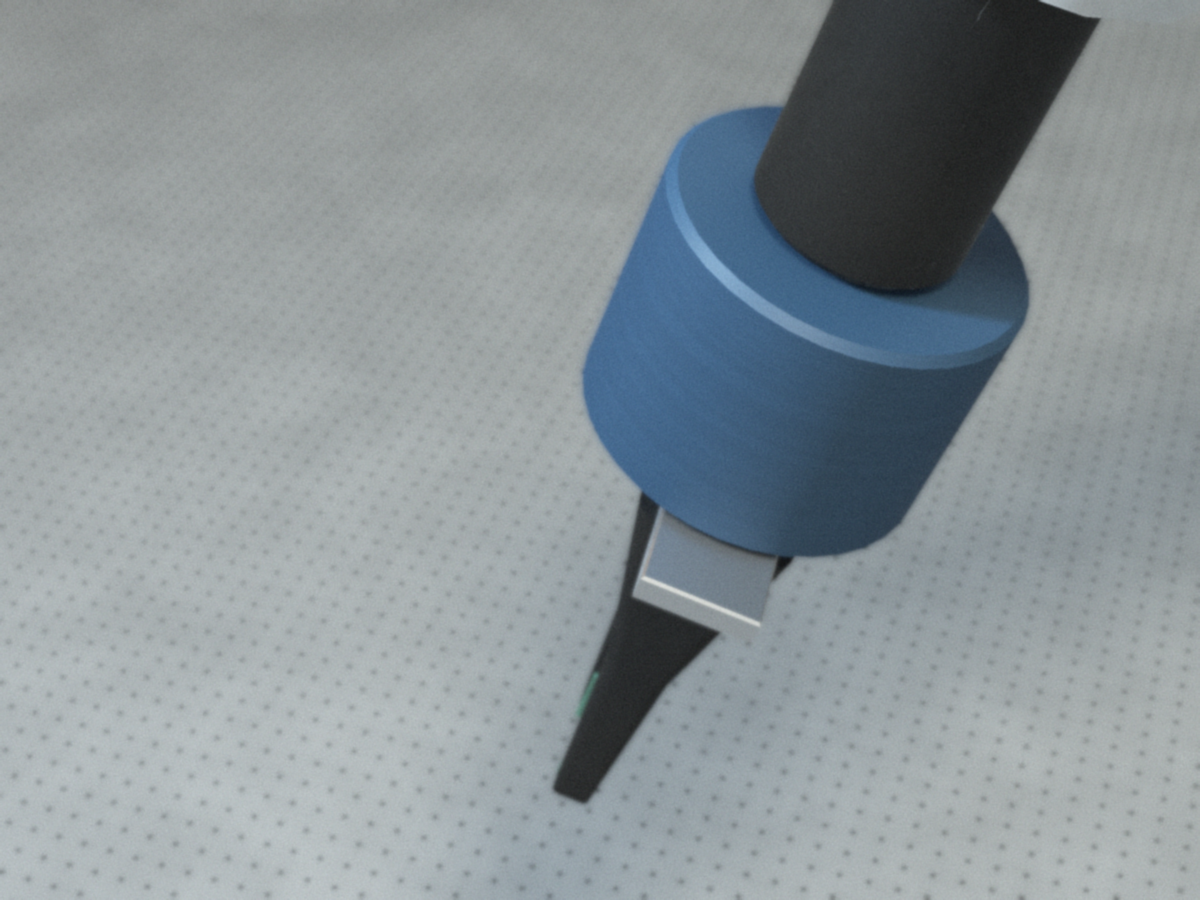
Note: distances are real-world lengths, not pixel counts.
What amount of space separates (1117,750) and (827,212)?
27.24 inches

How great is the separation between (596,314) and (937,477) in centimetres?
25.6

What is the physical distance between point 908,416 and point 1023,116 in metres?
0.057

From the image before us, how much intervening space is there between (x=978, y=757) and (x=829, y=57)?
68.8 cm

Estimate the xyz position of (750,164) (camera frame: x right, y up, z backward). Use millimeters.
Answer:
(28, 52, -372)

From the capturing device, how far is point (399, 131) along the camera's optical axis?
1.470 m

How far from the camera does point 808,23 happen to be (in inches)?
63.28

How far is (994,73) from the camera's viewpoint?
1.056ft

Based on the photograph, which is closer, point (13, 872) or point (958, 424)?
point (958, 424)

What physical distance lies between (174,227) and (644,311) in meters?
1.048

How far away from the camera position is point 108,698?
39.72 inches

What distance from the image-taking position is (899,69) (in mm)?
326

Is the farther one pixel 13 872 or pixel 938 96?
pixel 13 872

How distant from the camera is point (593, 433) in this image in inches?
46.49

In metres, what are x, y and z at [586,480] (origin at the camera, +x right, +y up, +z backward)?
(-0.008, -0.017, -1.146)

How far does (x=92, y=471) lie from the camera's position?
1.154 m

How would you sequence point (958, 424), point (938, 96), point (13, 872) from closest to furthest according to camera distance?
point (938, 96) → point (958, 424) → point (13, 872)

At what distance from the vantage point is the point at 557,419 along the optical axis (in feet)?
3.910

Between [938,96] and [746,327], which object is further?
[746,327]

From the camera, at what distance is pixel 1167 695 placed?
3.307ft

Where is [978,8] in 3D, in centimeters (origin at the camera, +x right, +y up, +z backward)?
(5.9, 6.9, -31.4)

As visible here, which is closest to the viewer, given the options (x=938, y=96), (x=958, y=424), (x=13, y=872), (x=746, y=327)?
(x=938, y=96)

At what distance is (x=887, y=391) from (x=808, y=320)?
1.9 centimetres
